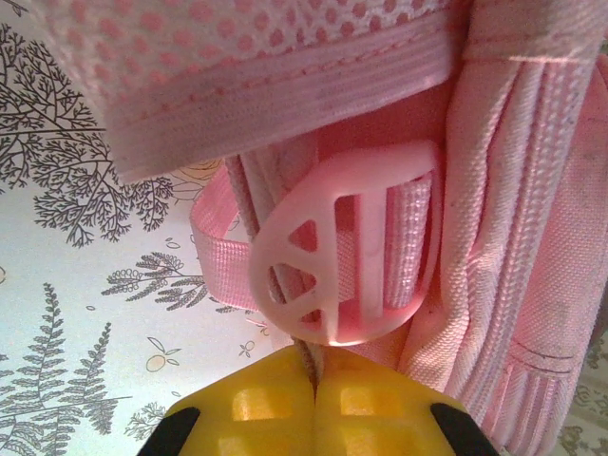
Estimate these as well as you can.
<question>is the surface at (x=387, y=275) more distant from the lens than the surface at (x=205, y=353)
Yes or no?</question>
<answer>no</answer>
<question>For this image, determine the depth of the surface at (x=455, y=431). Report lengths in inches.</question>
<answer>approximately 2.2 in</answer>
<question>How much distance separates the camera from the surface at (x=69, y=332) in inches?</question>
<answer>approximately 5.5 in</answer>
